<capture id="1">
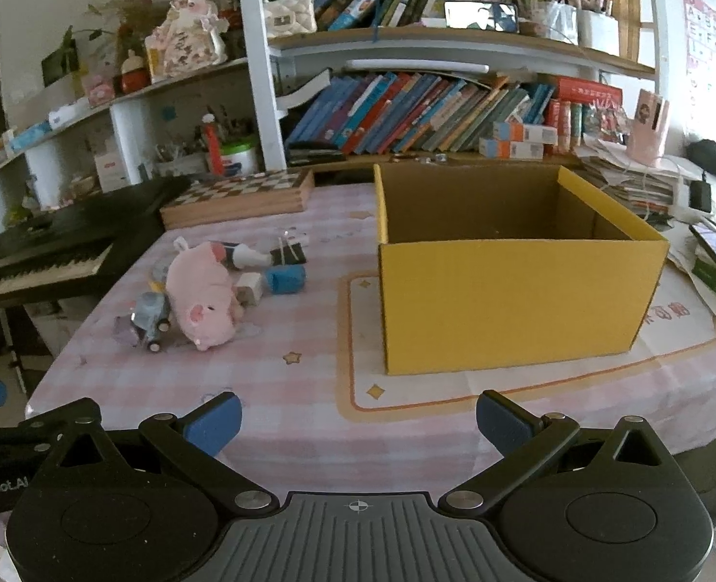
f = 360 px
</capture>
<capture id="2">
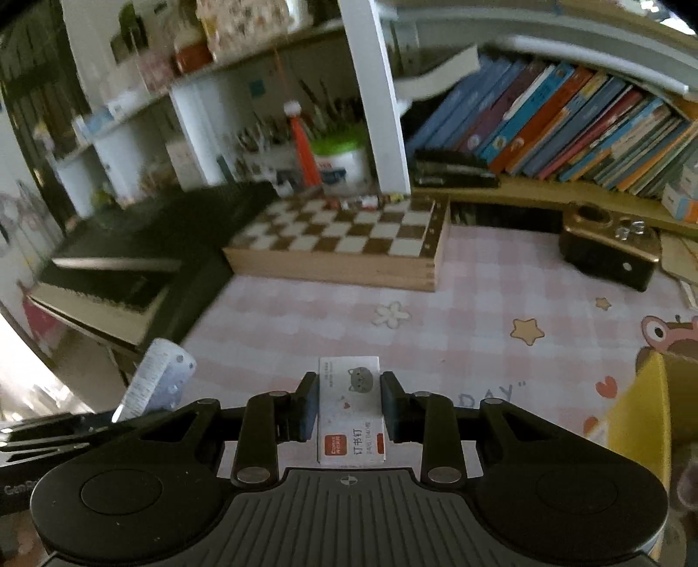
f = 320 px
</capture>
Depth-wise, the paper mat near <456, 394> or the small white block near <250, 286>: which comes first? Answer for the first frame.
paper mat

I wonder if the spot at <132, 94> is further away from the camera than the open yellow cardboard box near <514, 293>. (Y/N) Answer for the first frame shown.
Y.

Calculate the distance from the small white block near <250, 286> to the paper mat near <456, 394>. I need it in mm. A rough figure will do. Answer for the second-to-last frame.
237

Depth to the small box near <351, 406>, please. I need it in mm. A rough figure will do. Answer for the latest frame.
130

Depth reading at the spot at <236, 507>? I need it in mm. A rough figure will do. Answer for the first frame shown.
50

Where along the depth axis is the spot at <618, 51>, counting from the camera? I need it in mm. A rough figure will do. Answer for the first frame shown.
526

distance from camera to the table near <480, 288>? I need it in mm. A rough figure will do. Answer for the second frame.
338

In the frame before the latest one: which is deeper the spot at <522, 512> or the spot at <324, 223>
spot at <324, 223>

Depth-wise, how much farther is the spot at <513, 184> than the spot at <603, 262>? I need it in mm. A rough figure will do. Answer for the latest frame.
127

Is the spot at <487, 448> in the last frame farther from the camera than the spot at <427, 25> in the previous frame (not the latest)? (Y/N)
N.

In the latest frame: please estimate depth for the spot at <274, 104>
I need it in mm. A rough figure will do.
662

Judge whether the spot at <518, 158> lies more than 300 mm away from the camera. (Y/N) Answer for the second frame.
Y.

